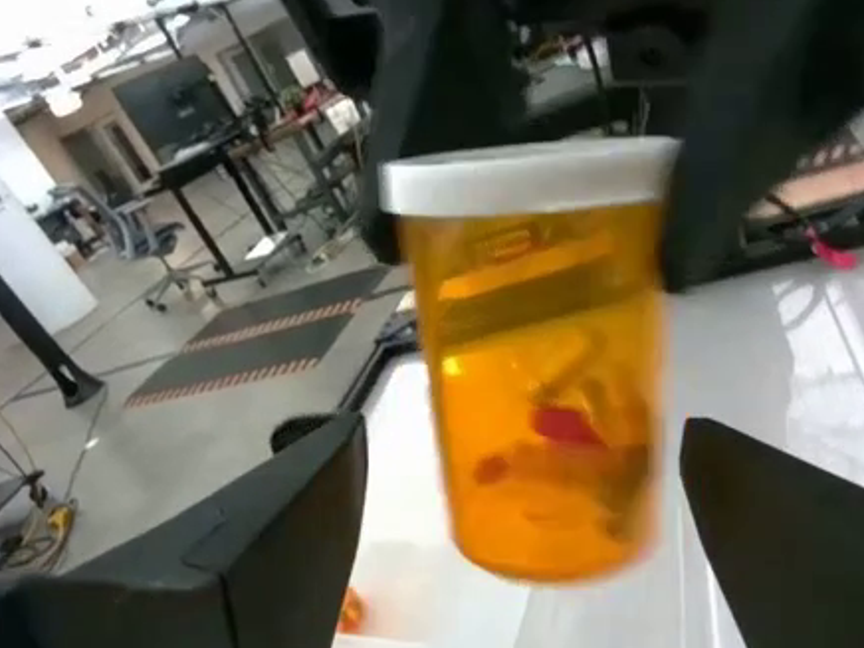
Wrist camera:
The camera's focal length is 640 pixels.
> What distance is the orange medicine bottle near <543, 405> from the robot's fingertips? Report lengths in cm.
I'd put it at 1.4 cm.
